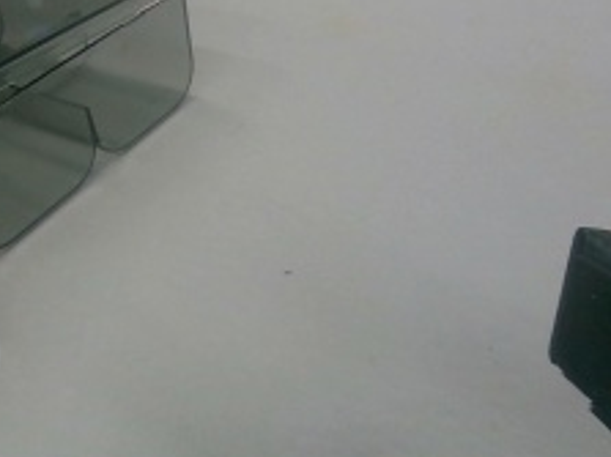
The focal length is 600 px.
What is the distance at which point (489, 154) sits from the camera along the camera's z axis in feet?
0.706

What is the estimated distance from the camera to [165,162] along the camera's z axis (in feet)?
0.714

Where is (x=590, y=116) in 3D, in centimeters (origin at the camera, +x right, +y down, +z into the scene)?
(10.1, -4.0, 23.0)

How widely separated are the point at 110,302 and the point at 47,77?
76 mm

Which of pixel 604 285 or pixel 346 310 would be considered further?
pixel 346 310

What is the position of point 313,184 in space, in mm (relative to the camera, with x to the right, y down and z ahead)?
(2, -15, 205)

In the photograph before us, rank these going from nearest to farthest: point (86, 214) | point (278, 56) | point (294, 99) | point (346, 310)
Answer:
point (346, 310)
point (86, 214)
point (294, 99)
point (278, 56)

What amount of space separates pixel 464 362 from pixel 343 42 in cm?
18.0

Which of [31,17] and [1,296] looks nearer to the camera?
[1,296]

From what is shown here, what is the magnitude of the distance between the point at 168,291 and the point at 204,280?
1.1cm

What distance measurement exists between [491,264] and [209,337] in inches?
3.24

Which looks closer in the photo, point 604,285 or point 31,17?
point 604,285

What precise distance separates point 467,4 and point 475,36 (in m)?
0.035

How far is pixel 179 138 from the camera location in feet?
0.752

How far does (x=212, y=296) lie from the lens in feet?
0.546

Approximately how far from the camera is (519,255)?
0.178 meters

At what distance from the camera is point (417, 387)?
0.144 m

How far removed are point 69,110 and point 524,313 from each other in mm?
153

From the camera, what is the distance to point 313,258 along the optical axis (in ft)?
0.585

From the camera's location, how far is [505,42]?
10.82 inches

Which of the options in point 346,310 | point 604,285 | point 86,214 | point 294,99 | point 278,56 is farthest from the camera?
point 278,56

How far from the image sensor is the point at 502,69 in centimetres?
25.8

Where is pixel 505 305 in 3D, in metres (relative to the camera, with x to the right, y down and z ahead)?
(0.052, 0.021, 0.164)
